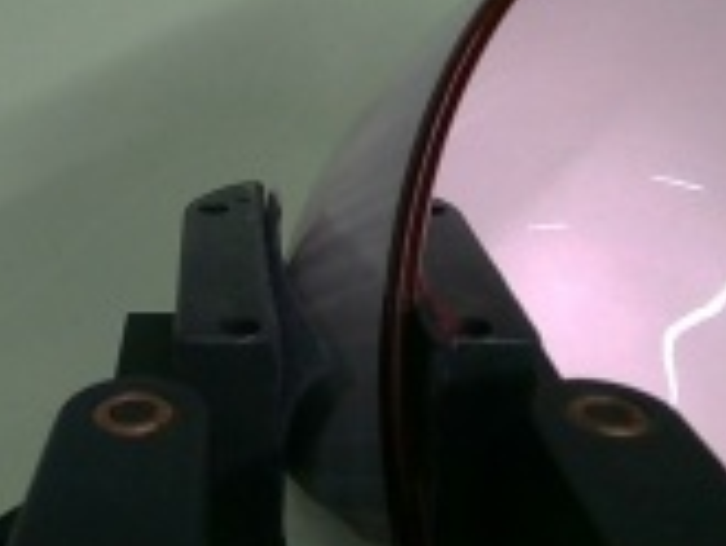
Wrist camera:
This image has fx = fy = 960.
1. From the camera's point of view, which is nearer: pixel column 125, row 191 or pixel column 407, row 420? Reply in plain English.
Pixel column 407, row 420 is in front.
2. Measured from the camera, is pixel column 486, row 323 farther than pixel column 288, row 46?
no
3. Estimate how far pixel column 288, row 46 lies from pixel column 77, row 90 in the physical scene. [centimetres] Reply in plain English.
Approximately 3.7 cm.
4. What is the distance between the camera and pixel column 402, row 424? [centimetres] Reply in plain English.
It's about 7.6 cm away.
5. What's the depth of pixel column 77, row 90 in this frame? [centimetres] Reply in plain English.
It's 14.3 cm away.
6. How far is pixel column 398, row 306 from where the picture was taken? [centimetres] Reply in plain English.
Looks like 7.9 cm.
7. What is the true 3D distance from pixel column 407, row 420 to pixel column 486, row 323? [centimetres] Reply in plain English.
Estimated: 1.0 cm.
